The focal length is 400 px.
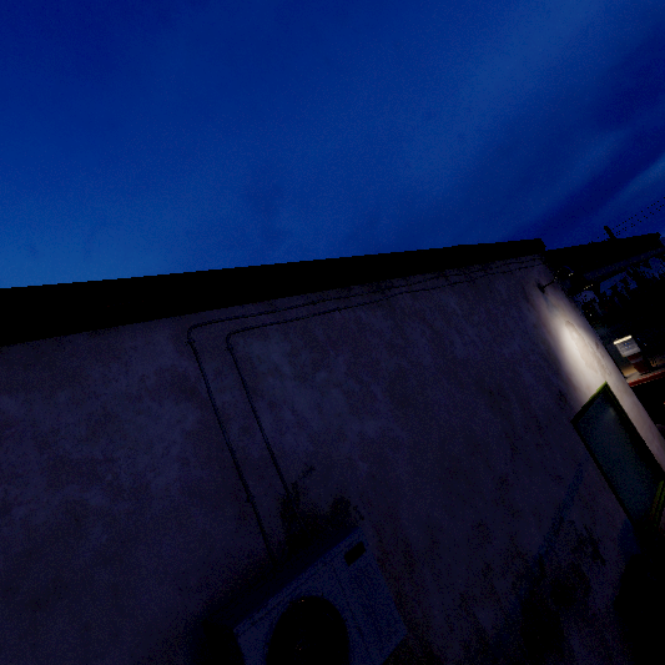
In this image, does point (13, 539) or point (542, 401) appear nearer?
point (13, 539)

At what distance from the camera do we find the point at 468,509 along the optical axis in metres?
3.30

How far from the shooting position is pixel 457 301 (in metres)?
4.64

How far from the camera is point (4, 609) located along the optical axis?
64.3 inches

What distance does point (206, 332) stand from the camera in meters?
2.63

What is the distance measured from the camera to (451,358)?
407 centimetres

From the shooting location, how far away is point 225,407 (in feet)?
8.16

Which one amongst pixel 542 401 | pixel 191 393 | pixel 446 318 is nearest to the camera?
pixel 191 393

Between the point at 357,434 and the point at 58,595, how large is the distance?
6.07ft

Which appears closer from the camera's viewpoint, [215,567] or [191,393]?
[215,567]

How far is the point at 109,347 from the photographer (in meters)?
2.24

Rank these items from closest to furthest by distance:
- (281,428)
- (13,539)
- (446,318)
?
(13,539) < (281,428) < (446,318)

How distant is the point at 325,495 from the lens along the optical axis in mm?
2624

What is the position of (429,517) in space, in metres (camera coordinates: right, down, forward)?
(0.72, 1.37, 3.04)

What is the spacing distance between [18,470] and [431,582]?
8.30 ft

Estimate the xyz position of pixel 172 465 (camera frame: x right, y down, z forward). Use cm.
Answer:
(-85, 71, 218)

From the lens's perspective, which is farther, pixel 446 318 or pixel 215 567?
pixel 446 318

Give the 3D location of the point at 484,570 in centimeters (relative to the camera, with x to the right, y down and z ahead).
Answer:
(115, 180, 313)

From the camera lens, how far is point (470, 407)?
3.91 meters

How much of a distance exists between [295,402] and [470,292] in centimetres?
307

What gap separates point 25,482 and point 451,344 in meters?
3.54

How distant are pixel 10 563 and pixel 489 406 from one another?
3774mm

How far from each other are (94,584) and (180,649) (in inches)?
19.3
